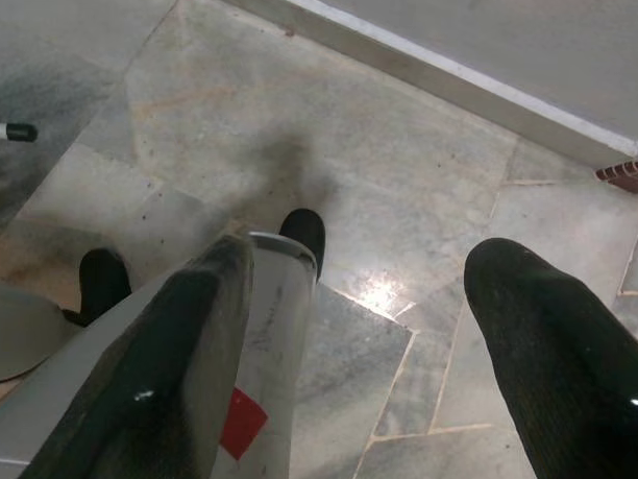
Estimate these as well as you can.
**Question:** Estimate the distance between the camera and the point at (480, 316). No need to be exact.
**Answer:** About 0.10 metres from the camera.

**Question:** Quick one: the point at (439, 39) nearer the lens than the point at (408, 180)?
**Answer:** Yep.

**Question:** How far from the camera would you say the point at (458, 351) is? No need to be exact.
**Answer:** The point at (458, 351) sits about 0.63 metres away.

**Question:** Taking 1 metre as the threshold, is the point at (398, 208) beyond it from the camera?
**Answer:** Nope.

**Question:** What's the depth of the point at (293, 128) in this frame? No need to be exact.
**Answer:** Its depth is about 0.64 metres.

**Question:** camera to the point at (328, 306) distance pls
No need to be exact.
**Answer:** 0.64 metres or so.

